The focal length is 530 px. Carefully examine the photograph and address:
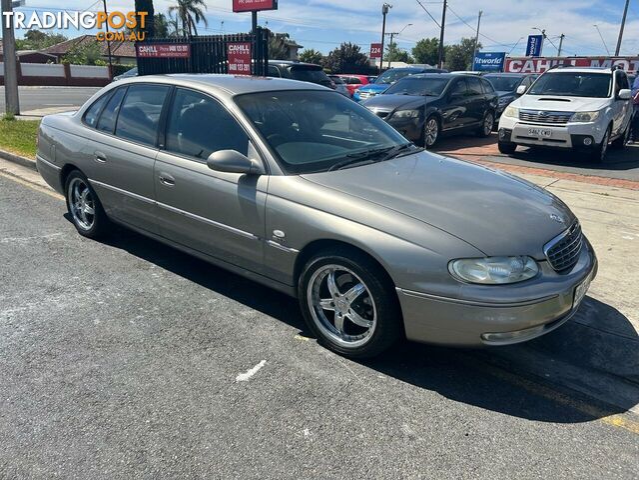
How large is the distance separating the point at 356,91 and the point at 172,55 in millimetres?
4974

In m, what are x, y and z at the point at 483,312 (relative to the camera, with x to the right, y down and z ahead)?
(0.85, 0.38, 2.77)

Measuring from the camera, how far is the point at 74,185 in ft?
17.0

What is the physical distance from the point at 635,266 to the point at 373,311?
2.96m

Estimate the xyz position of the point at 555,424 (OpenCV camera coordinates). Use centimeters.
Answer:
(122, 95, 274)

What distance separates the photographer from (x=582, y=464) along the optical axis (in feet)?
8.08

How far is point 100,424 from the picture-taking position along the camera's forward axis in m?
2.62

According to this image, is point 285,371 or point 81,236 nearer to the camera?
point 285,371

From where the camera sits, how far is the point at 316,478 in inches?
91.7

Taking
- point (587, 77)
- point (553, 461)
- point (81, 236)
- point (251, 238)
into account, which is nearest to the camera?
point (553, 461)

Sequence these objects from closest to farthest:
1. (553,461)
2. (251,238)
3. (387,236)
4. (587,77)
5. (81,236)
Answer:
(553,461)
(387,236)
(251,238)
(81,236)
(587,77)

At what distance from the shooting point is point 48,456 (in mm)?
2408

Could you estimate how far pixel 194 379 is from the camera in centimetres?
302

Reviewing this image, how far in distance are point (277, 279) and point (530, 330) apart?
5.20 ft

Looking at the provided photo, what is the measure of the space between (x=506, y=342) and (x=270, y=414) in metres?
1.31

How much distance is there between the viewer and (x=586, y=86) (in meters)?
10.2

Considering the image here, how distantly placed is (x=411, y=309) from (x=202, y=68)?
11642 millimetres

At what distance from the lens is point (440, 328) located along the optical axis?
288 cm

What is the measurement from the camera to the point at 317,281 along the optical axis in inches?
130

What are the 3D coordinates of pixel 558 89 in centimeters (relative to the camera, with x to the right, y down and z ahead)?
(463, -291, 1032)

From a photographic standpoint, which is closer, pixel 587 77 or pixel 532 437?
pixel 532 437

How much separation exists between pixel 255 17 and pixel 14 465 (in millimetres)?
12205

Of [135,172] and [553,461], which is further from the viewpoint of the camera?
[135,172]
